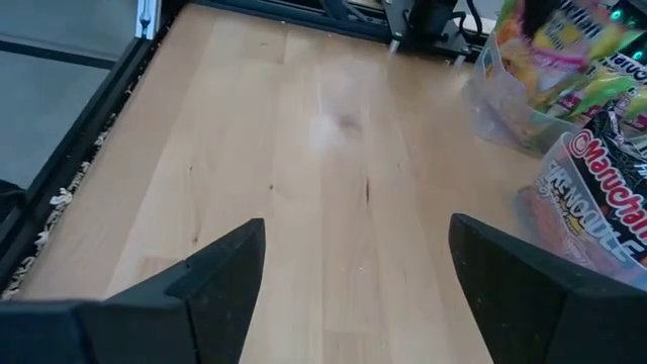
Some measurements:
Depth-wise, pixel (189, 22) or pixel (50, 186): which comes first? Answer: Pixel (50, 186) is the nearer one.
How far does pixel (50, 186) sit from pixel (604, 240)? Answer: About 40.4 cm apart.
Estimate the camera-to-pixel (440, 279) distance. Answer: The camera is 26.4 cm from pixel (440, 279).
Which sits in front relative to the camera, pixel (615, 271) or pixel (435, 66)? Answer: Looks like pixel (615, 271).
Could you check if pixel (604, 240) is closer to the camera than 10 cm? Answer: Nope
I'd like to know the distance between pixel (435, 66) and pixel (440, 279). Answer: It comes to 34.2 cm.
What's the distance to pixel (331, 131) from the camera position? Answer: Its depth is about 34.7 cm.
